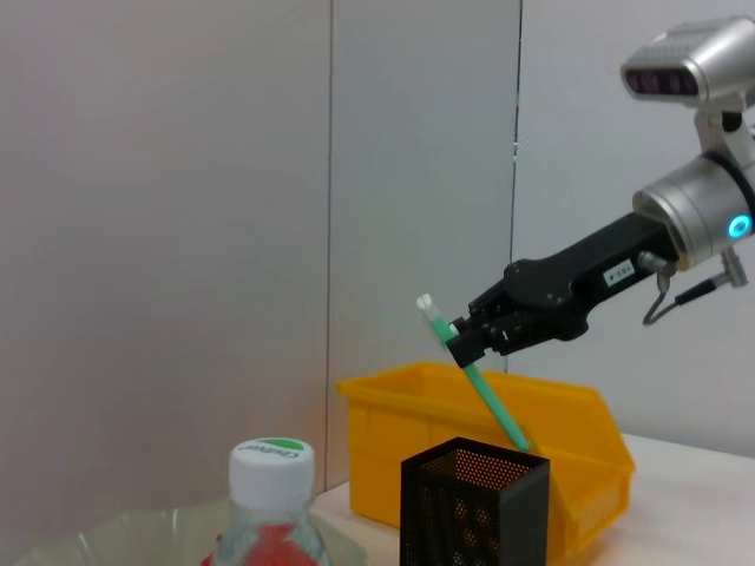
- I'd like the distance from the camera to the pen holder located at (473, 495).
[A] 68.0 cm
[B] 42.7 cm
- [B] 42.7 cm
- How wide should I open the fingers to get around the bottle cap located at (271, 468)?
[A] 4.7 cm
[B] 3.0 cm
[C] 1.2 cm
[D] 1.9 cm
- [B] 3.0 cm
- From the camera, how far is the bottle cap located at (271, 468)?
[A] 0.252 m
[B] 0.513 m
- [A] 0.252 m
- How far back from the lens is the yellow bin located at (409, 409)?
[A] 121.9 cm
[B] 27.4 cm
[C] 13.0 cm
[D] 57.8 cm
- [D] 57.8 cm
